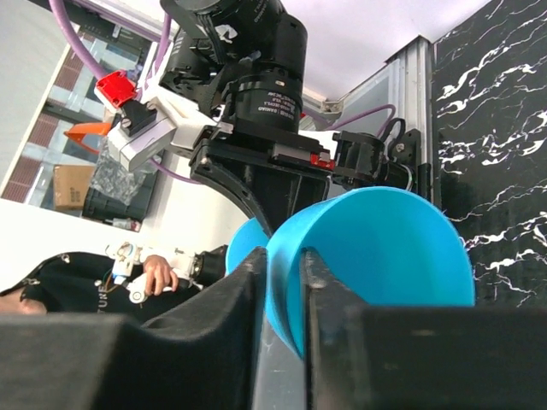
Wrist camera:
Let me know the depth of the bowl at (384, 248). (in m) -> 0.18 m from the camera.
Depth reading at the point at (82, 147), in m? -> I'd estimate 2.61 m.
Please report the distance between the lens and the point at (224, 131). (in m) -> Roughly 0.25 m from the viewpoint.
